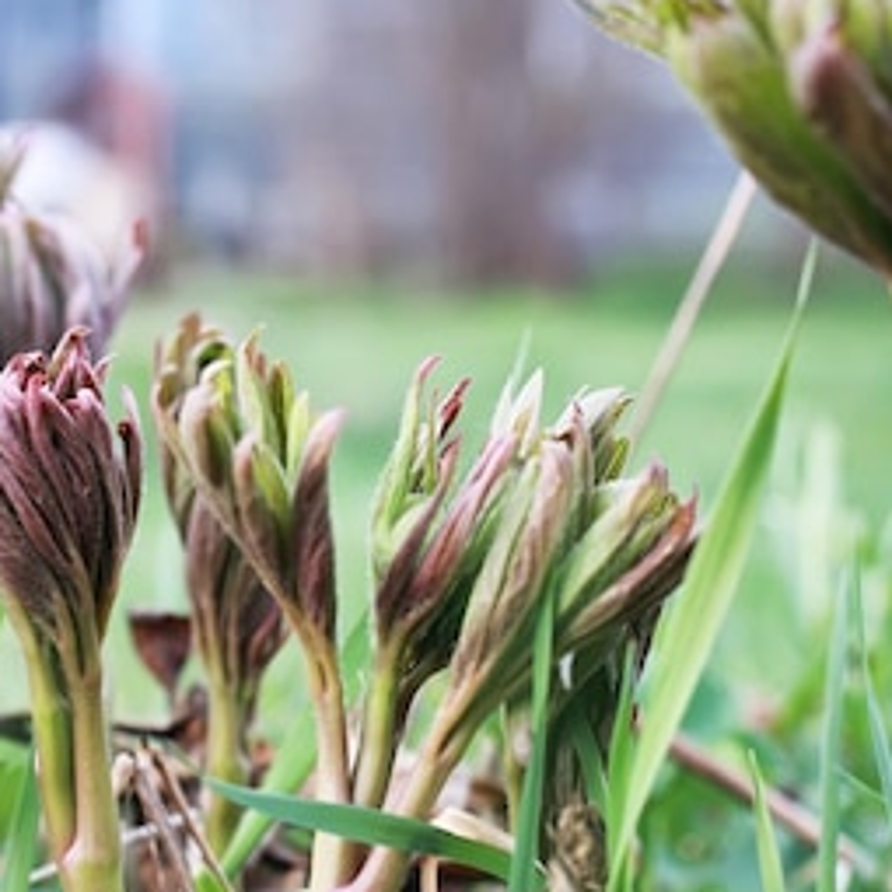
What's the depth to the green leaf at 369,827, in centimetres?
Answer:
Maybe 42.2 centimetres.
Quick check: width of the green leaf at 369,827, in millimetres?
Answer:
4 millimetres
